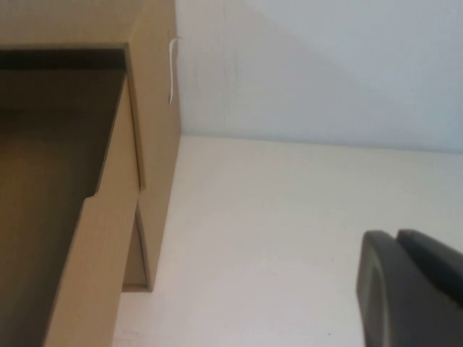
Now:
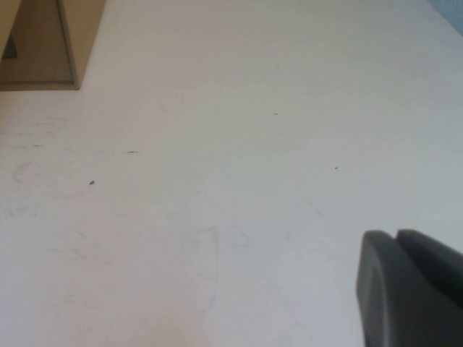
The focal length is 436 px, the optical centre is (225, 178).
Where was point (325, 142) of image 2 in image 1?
out of view
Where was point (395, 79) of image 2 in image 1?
hidden
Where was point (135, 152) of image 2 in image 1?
out of view
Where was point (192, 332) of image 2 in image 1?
out of view
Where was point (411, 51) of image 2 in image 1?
out of view
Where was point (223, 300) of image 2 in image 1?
out of view
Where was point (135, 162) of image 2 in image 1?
out of view
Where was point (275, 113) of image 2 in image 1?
[336, 335]
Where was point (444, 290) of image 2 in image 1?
on the gripper
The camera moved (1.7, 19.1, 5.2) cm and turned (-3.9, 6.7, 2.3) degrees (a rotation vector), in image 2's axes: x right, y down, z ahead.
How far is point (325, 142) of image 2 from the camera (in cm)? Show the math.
Same point in image 1: out of view, so can't triangulate
Estimated depth ≈ 39.3 cm
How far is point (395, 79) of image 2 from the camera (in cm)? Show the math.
Same point in image 1: hidden, so can't triangulate
Estimated depth ≈ 48.9 cm
